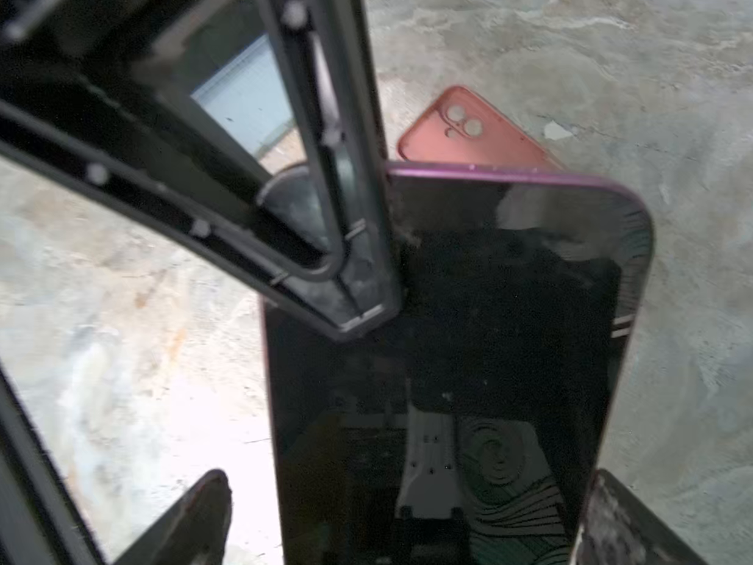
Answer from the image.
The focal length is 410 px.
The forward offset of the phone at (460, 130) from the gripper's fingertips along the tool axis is 10.1 inches.
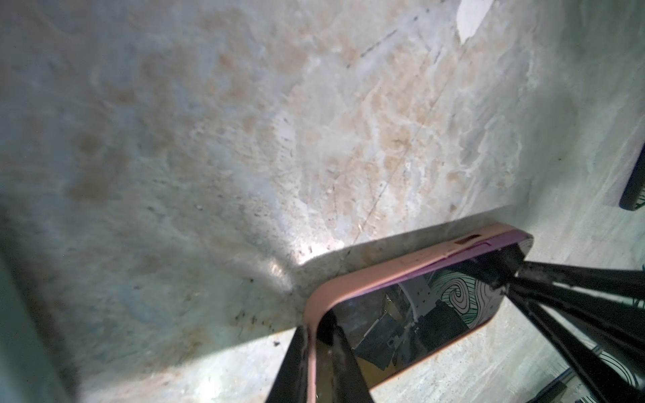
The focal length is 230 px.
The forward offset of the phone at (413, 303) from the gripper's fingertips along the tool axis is 0.6 inches.
